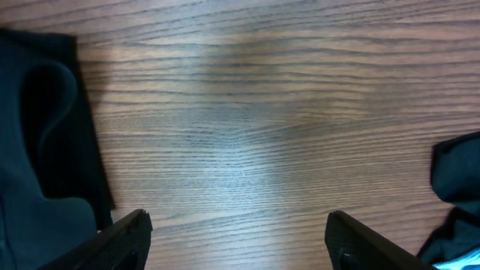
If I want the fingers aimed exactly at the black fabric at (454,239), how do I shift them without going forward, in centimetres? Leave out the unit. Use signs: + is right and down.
(21.2, 12.2)

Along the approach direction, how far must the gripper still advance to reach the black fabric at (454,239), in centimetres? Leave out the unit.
10.2

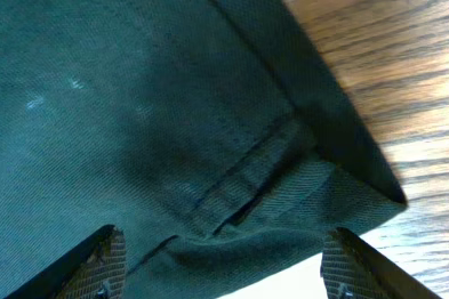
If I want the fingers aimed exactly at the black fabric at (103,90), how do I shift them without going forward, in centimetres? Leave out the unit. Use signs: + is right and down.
(-3.6, -3.0)

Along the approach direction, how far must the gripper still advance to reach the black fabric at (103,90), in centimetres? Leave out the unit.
3.1

